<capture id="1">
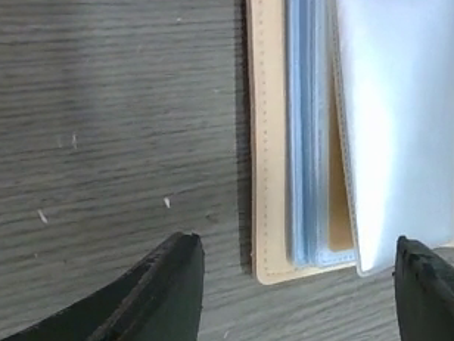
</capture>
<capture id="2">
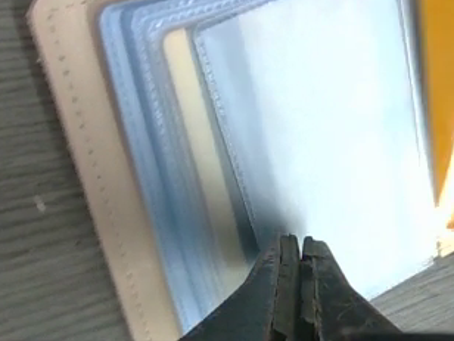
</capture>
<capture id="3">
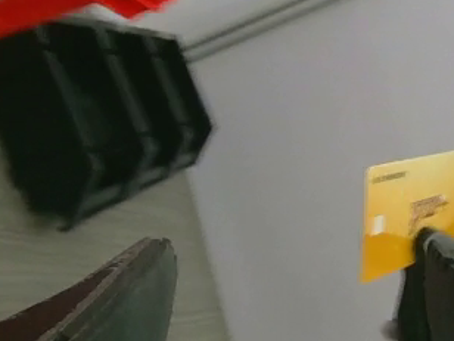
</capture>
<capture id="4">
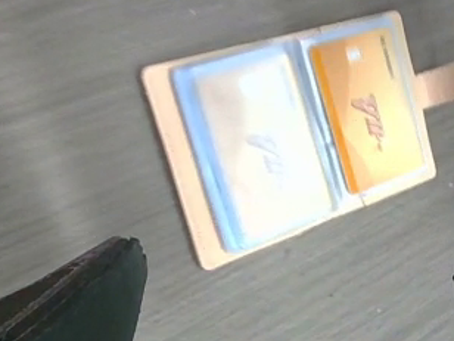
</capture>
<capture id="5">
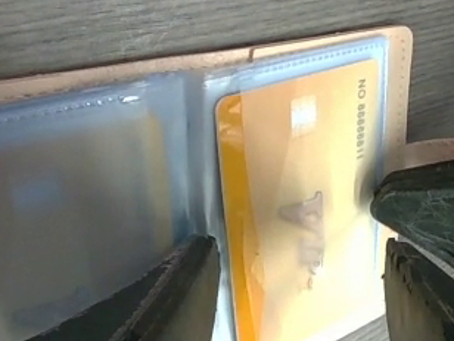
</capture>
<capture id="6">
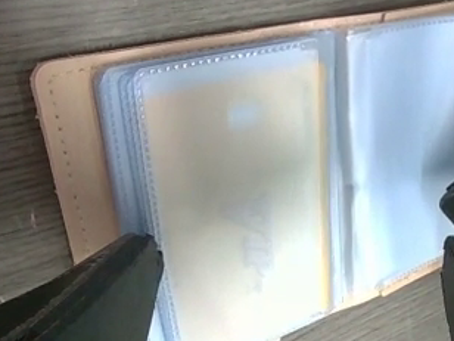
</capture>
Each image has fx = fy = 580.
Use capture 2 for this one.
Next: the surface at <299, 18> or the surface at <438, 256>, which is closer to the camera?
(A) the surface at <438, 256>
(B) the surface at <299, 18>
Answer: (B) the surface at <299, 18>
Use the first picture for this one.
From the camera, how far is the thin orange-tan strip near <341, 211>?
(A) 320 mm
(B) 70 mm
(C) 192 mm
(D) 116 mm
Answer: (C) 192 mm
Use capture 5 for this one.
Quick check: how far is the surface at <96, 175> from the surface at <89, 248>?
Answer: 18 mm
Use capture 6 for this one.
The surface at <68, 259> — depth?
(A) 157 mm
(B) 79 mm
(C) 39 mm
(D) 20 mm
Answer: (A) 157 mm
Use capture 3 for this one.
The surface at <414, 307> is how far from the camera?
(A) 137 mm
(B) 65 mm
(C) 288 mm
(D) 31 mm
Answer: (C) 288 mm
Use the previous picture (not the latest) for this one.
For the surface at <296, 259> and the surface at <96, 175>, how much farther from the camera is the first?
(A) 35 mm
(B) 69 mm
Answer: (A) 35 mm
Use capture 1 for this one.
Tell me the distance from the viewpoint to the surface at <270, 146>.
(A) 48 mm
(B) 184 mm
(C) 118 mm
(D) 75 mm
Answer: (B) 184 mm
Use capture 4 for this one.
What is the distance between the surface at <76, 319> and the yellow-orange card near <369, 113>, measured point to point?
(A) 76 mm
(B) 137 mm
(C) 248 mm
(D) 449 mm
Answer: (C) 248 mm
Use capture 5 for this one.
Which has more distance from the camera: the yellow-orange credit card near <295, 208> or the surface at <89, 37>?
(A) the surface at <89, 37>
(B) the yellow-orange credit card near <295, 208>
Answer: (B) the yellow-orange credit card near <295, 208>
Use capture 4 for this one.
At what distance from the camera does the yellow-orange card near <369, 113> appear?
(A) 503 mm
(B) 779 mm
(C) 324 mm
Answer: (C) 324 mm
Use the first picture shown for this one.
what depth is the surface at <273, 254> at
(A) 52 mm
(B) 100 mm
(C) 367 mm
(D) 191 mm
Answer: (D) 191 mm
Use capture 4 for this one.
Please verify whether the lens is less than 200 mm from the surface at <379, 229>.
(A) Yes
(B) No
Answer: (B) No
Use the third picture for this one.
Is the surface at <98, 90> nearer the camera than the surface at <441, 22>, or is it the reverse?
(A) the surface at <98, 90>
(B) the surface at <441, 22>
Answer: (A) the surface at <98, 90>
